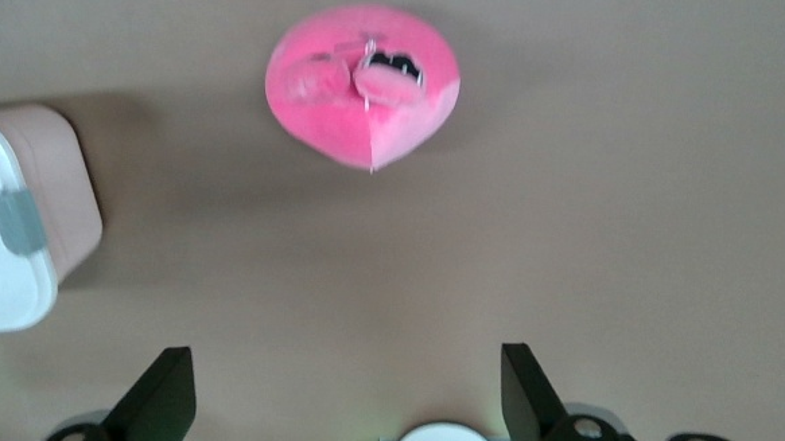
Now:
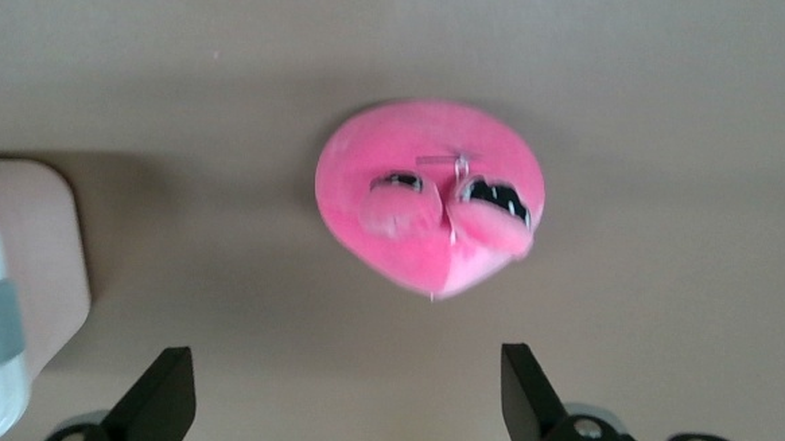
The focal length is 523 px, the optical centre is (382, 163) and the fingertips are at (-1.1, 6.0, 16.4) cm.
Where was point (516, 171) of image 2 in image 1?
[423, 50]
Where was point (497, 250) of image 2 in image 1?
[393, 102]
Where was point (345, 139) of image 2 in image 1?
[282, 43]
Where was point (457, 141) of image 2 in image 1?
[368, 29]
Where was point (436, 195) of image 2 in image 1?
[345, 67]
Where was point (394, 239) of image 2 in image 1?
[308, 100]
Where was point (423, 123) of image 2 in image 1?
[343, 19]
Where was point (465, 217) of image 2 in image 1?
[364, 78]
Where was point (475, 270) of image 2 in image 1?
[394, 133]
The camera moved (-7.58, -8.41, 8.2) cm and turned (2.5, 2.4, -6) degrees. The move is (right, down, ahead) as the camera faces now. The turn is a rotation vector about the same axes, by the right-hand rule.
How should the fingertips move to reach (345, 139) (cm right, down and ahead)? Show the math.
Match in image 1: (282, 43)
Lens distortion: small
With the camera's turn undone = (282, 43) rotated by (-2.5, -2.4, 6) degrees = (272, 55)
Disparity in y = 55 − 139 = -84 px
Pixels from centre = 55 − 163 = -108 px
Depth = (focal length × move down − pixels from centre × move ahead) / disparity = (523 × (-8.41) − (-108) × 8.2) / (-84) = (-4398.43 − (-885.6)) / (-84) = -3512.83 / (-84) = 41.8 cm
Right of the camera = (x − centre x) × depth / focal length = (345 − 382) × 41.8 / 523 = -3.0 cm
Down from the camera = (y − centre y) × depth / focal length = (139 − 163) × 41.8 / 523 = -1.9 cm
Offset = (right, down, depth) − fingertips = (-3.0, -1.9, 41.8) − (-1.1, 6.0, 16.4) = (-1.9, -7.9, 25.4) cm
Between the fingers? no
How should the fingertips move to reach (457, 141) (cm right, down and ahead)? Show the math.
Match in image 1: (368, 29)
Lens distortion: small
With the camera's turn undone = (368, 29) rotated by (-2.5, -2.4, 6) degrees = (359, 51)
Disparity in x = 359 − 457 = -98 px
Pixels from centre = 359 − 382 = -23 px
Depth = (focal length × move right − pixels from centre × move ahead) / disparity = (523 × (-7.58) − (-23) × 8.2) / (-98) = (-3964.34 − (-188.6)) / (-98) = -3775.74 / (-98) = 38.5 cm
Right of the camera = (x − centre x) × depth / focal length = (457 − 382) × 38.5 / 523 = 5.5 cm
Down from the camera = (y − centre y) × depth / focal length = (141 − 163) × 38.5 / 523 = -1.6 cm
Offset = (right, down, depth) − fingertips = (5.5, -1.6, 38.5) − (-1.1, 6.0, 16.4) = (6.6, -7.6, 22.1) cm
Between the fingers? no
